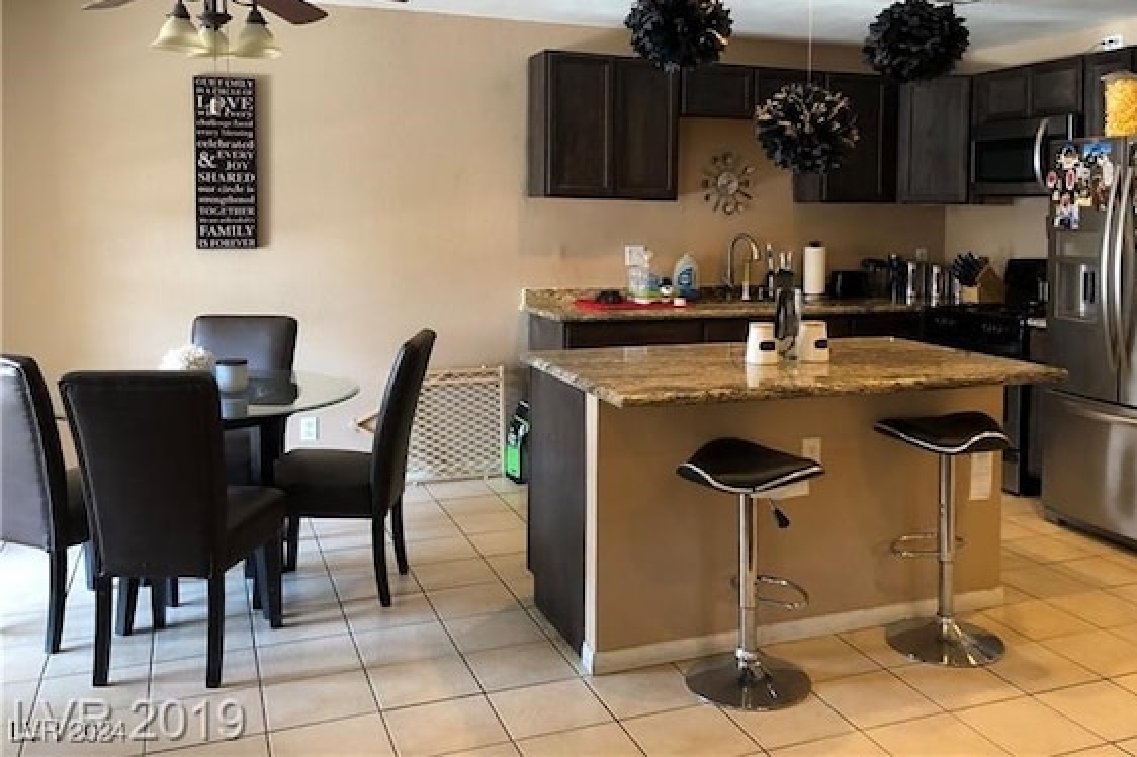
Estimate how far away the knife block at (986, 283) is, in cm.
585.9
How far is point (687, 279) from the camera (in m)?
5.750
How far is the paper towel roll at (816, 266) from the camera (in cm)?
604.7
